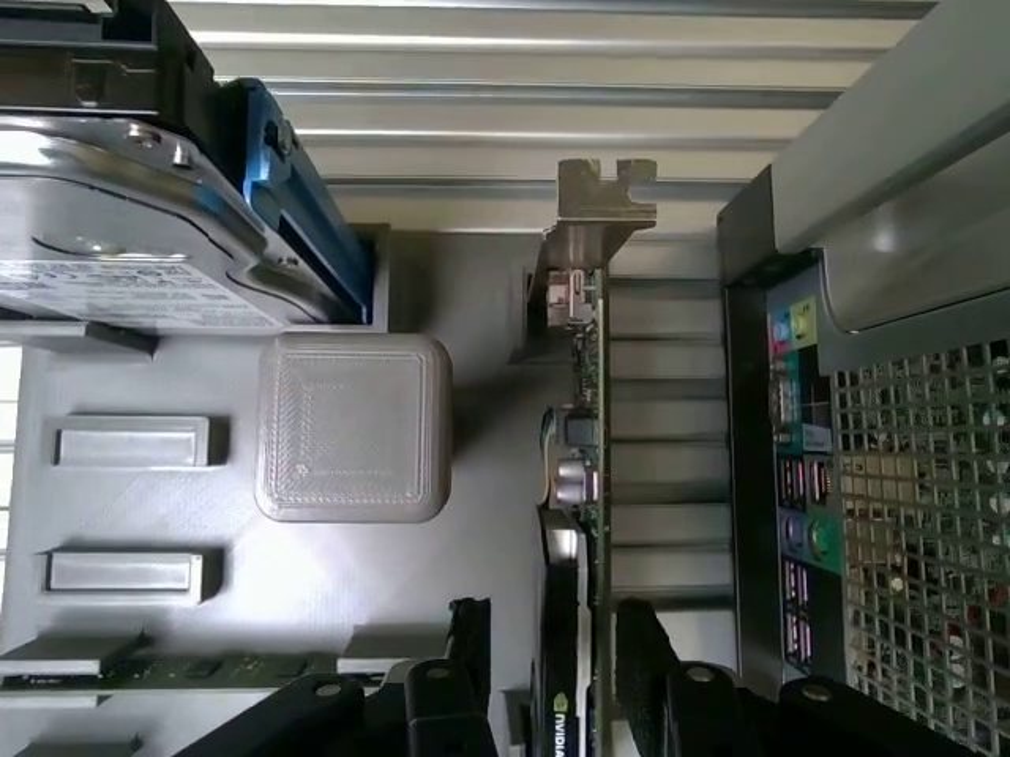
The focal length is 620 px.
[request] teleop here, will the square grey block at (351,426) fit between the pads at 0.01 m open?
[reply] no
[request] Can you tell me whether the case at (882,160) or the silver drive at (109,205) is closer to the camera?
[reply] the silver drive
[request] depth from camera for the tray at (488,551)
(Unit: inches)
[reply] around 9.0 in
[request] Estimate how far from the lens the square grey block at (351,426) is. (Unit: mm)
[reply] around 91 mm
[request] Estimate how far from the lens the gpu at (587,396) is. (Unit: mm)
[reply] around 170 mm
